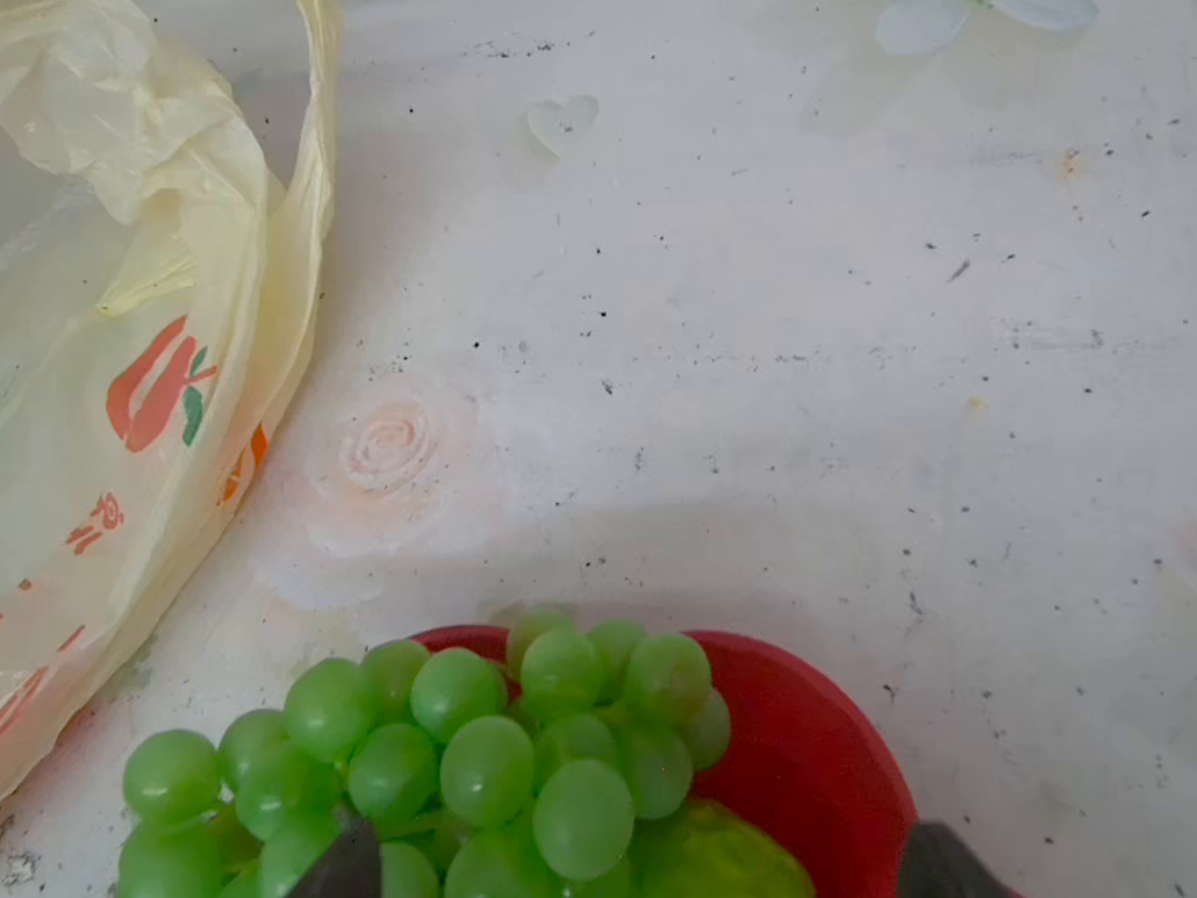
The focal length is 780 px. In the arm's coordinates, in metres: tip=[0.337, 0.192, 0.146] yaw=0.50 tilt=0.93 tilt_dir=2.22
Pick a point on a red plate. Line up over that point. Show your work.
Red plate: at (805, 776)
Going straight down, the gripper lands at: (705, 849)
Gap right in the picture ~ 0.022 m
Gap up in the picture ~ 0.015 m
Picture right, in the arm's axes = (cos(yaw), sin(yaw)) = (cos(0.50), sin(0.50)) = (0.878, 0.479)
Picture up, in the arm's axes = (-sin(yaw), cos(yaw)) = (-0.479, 0.878)
Move = gap right * picture right + gap up * picture up = 0.022 * (0.878, 0.479) + 0.015 * (-0.479, 0.878) = (0.012, 0.024) m
Goal = tip + move = (0.337, 0.192) + (0.012, 0.024) = (0.349, 0.216) m
Distance to move = sqrt(0.012**2 + 0.024**2) = 0.027 m
Lined up before moving (within 0.02 m)? 0.027 >= 0.02, so no
